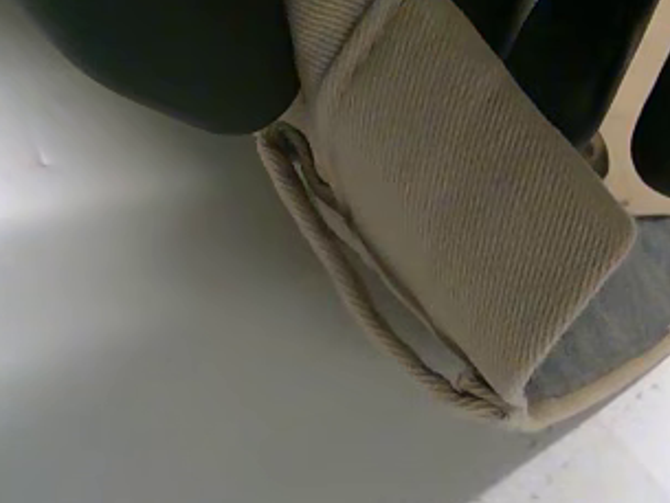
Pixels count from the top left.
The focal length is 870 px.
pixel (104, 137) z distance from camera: 0.177 metres
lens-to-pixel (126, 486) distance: 0.139 metres
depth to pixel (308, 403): 0.161 metres
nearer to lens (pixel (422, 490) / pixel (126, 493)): Pixel (126, 493)
